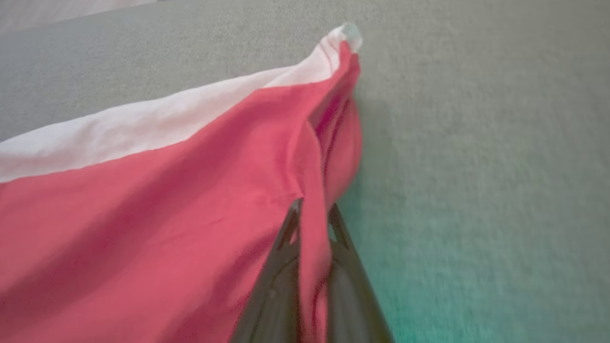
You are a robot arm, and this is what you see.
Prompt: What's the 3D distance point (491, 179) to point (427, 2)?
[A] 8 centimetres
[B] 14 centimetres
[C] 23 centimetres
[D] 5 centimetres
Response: [B] 14 centimetres

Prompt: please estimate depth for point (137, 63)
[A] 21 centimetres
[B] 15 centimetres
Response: [A] 21 centimetres

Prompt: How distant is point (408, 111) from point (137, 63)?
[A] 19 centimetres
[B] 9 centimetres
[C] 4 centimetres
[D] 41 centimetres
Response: [A] 19 centimetres

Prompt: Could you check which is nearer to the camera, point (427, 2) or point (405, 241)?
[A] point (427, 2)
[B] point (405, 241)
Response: [B] point (405, 241)

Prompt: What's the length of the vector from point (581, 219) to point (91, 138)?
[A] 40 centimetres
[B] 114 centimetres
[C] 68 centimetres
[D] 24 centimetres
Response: [D] 24 centimetres

